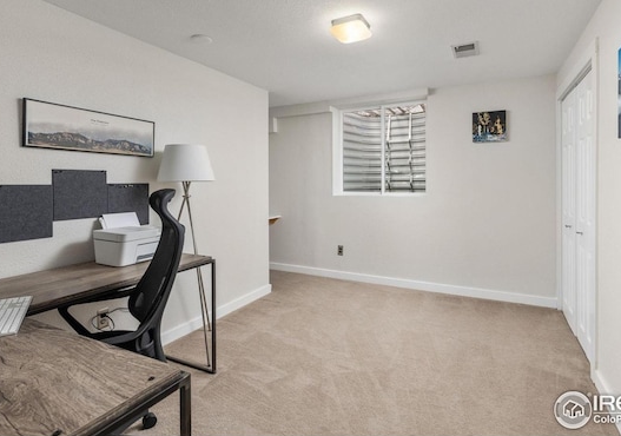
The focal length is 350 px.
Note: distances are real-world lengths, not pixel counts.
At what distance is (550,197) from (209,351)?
11.3 feet

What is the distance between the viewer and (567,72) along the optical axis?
9.09 ft

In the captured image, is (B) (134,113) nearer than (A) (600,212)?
No

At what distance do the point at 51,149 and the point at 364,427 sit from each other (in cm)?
236

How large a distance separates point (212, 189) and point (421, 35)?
2.17m

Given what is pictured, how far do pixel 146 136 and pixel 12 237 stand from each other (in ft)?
3.49

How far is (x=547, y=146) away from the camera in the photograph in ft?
11.1

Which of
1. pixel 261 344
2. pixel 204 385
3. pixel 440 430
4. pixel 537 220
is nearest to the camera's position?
pixel 440 430

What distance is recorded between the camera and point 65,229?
2228 mm

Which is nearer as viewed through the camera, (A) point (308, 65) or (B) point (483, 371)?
(B) point (483, 371)

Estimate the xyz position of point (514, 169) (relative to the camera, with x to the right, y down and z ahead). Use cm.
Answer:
(211, -51, 356)

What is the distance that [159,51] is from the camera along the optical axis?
8.92ft

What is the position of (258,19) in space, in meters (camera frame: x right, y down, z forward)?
(-0.33, -1.29, 2.22)

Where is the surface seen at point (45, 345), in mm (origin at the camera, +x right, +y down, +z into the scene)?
(-839, 402, 1170)

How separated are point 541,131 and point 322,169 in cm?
254

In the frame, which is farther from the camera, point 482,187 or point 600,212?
point 482,187

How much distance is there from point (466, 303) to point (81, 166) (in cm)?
360

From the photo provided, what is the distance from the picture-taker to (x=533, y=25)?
7.46 ft

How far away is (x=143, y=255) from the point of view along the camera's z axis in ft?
7.59

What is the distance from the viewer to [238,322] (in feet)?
10.8

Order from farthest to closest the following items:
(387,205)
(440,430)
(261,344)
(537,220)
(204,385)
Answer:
(387,205) > (537,220) > (261,344) > (204,385) > (440,430)

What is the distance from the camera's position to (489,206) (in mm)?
3715

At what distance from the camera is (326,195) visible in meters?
4.77
